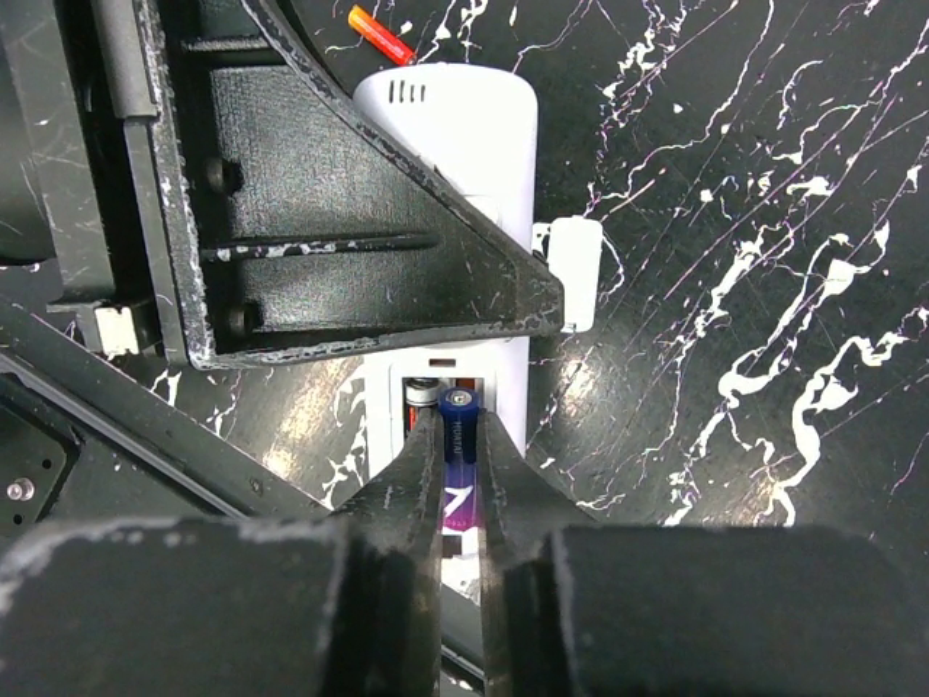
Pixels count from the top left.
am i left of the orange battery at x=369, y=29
nope
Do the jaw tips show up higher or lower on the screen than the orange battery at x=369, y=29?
In the frame, the jaw tips appear lower than the orange battery at x=369, y=29.
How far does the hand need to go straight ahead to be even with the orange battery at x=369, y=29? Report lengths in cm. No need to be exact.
I'd say 25 cm.
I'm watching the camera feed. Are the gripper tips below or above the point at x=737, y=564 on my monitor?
In the picture, the gripper tips are above the point at x=737, y=564.
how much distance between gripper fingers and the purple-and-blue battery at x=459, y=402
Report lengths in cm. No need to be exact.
About 1 cm straight-line.
